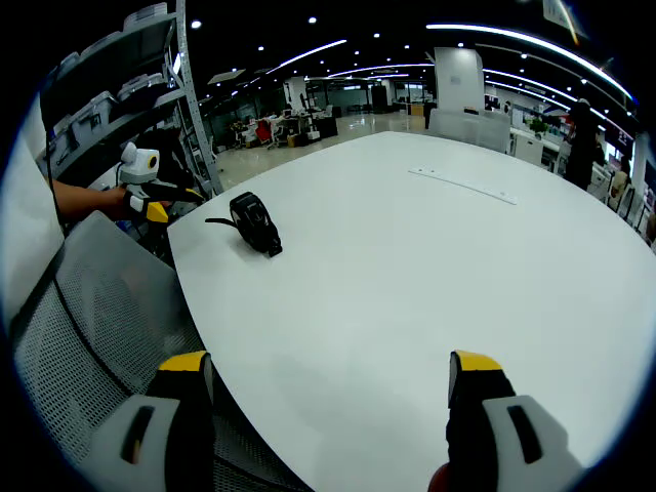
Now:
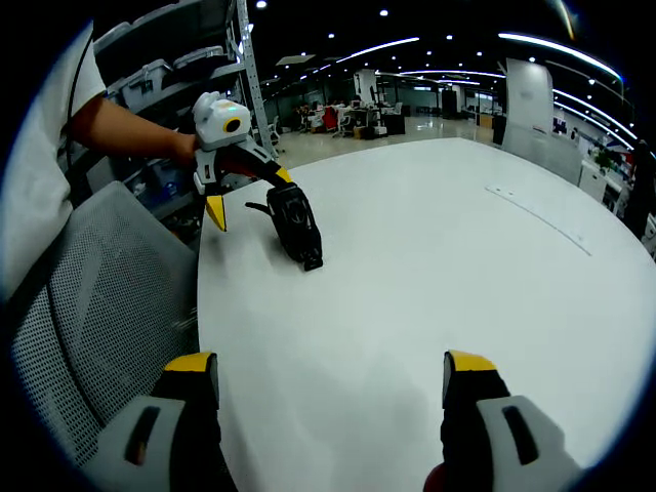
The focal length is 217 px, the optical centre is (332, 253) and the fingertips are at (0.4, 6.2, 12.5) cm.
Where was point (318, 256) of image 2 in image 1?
[277, 244]
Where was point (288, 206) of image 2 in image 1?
[249, 209]
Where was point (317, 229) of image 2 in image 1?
[273, 224]
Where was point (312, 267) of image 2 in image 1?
[275, 253]
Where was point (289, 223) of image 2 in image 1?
[252, 222]
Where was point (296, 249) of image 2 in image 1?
[260, 242]
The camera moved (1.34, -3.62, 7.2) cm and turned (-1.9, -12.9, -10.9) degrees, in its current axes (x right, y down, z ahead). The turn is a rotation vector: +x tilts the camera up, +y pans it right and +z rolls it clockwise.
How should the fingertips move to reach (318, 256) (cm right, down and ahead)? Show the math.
Match in image 1: (277, 244)
Lens distortion: small
Corrected for the turn = (277, 244) rotated by (1.9, 12.9, 10.9) degrees = (330, 232)
Parallax in y = 232 − 256 = -24 px
Pixels from centre = 232 − 253 = -21 px
Depth = (focal length × move down − pixels from centre × move ahead) ÷ parallax = (217 × (-3.62) − (-21) × 7.2) ÷ (-24) = (-785.54 − (-151.2)) ÷ (-24) = -634.34 ÷ (-24) = 26.4 cm
Right of the camera = (x − centre x) × depth ÷ focal length = (318 − 332) × 26.4 ÷ 217 = -1.7 cm
Down from the camera = (y − centre y) × depth ÷ focal length = (256 − 253) × 26.4 ÷ 217 = 0.4 cm
From the fingertips = (right, down, depth) − fingertips = (-1.7, 0.4, 26.4) − (0.4, 6.2, 12.5) = (-2.1, -5.8, 13.9) cm
Between the fingers? no
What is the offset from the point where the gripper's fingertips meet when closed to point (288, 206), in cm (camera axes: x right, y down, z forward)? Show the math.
Match in image 1: (249, 209)
Lens distortion: too large to triangulate
Depth by eye ≈ 24.6 cm
Right of the camera ≈ -5.1 cm
Down from the camera ≈ -5.5 cm
From the fingertips = (right, down, depth) − fingertips = (-5.1, -5.5, 24.6) − (0.4, 6.2, 12.5) = (-5.5, -11.7, 12.1) cm
Between the fingers? no
